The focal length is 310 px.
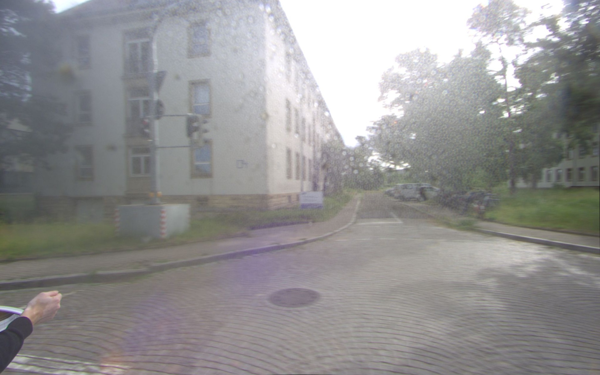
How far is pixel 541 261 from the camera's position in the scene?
6.27m

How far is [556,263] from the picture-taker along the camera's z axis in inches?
240

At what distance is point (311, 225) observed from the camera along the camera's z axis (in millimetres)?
12996

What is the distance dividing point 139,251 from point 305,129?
2325 cm

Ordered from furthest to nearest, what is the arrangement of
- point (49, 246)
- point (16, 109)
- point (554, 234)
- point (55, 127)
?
point (55, 127), point (16, 109), point (554, 234), point (49, 246)

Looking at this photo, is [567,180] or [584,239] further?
[567,180]

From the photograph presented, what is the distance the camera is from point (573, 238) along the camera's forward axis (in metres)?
8.61

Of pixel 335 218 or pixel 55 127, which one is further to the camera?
pixel 55 127

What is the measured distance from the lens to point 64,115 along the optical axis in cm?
1804

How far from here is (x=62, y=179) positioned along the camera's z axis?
2072cm

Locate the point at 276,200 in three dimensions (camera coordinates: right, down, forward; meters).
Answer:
(-1.53, 0.45, 19.33)

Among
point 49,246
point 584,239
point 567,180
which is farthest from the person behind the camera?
point 567,180

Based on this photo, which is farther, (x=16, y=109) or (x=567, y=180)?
(x=567, y=180)

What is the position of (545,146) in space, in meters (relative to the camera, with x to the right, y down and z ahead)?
(35.66, -6.54, 44.70)

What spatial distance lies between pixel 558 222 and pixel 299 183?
1845 centimetres

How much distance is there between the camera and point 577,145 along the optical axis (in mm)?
50525

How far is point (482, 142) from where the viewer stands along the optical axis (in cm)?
2499

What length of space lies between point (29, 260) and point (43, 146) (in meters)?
13.7

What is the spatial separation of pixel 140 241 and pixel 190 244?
1.27 metres

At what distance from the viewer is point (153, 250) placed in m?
7.63

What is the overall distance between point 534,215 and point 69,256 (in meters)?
14.9

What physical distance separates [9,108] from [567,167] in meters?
71.2

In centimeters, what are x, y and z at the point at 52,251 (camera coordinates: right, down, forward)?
(-571, 128, 706)
